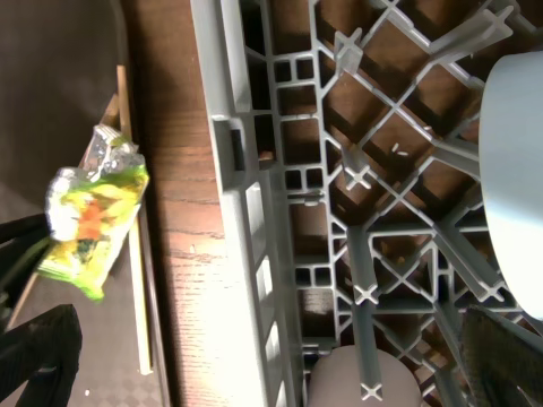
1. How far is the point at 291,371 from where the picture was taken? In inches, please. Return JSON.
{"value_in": 9}
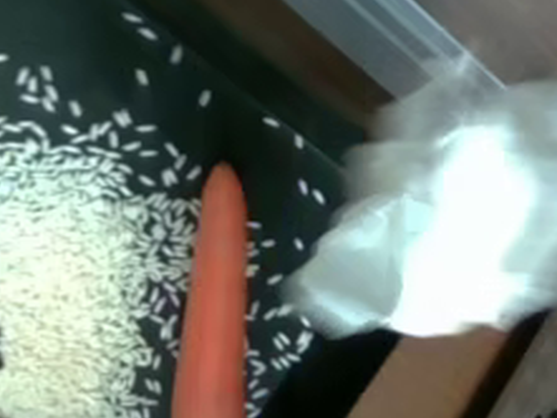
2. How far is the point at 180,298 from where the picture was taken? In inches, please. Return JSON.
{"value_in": 13}
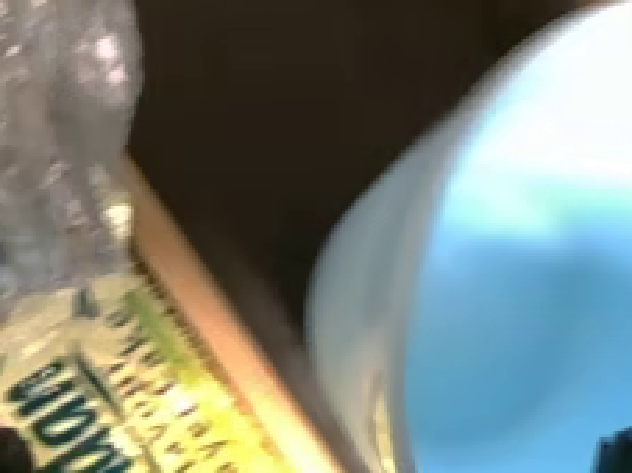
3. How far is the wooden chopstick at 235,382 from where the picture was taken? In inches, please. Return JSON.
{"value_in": 6}
